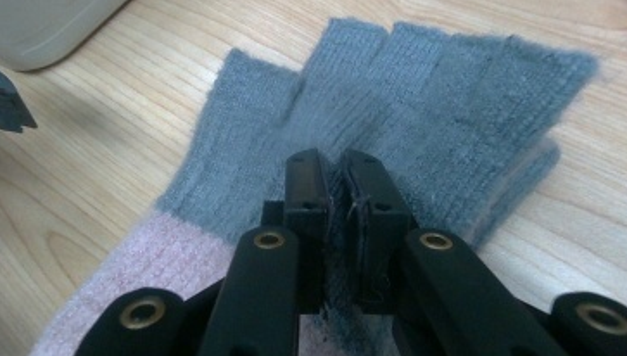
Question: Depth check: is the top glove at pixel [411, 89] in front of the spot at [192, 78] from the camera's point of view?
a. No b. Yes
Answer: b

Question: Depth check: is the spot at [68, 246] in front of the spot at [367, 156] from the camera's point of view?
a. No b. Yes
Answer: a

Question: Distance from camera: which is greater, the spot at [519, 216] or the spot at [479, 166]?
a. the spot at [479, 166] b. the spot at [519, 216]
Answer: b

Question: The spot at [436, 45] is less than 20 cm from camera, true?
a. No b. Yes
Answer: b

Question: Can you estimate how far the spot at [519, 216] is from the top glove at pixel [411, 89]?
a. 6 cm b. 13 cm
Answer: a

